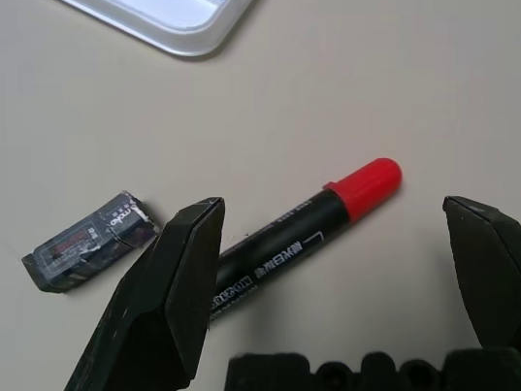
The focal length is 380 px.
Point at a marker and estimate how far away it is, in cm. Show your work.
Pixel: (301, 234)
Edge pixels: (285, 214), (312, 253)
Apparent size = √((312 - 285)² + (253 - 214)²) = 47 px
Real size ≈ 1.9 cm
Depth = focal length · real size / apparent size = 380 · 1.9 / 47 = 15.4 cm
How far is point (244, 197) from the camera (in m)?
0.168
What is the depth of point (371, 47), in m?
0.197
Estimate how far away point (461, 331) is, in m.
0.161
